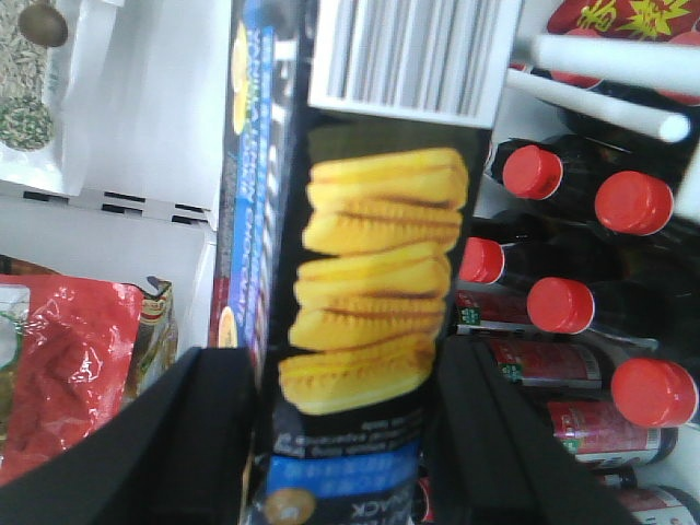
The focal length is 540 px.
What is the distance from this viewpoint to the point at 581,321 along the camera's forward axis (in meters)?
0.291

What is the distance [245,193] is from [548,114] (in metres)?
0.409

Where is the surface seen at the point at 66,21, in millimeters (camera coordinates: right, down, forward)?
(-140, -115, 283)

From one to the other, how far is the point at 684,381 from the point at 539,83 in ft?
0.544

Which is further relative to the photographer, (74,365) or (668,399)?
(74,365)

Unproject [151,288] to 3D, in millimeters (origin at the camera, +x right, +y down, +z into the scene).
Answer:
(-123, 31, 364)

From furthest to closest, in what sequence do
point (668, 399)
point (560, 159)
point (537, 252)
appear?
point (537, 252)
point (560, 159)
point (668, 399)

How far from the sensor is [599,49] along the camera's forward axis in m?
0.164

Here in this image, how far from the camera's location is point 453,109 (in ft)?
0.253

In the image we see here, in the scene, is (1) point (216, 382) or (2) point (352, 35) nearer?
(2) point (352, 35)

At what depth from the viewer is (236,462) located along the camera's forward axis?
0.087 m

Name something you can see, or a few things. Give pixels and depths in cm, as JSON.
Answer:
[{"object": "barcode", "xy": [410, 56], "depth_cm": 7.3}, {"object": "box", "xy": [366, 275], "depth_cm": 8.0}, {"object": "red packet", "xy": [60, 373], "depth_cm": 31.4}]

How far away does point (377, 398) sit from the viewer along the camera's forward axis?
0.091m

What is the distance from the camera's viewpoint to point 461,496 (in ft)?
0.245

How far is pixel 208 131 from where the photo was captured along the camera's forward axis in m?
0.384

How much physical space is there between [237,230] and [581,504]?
73mm

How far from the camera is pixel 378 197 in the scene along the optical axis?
0.077m
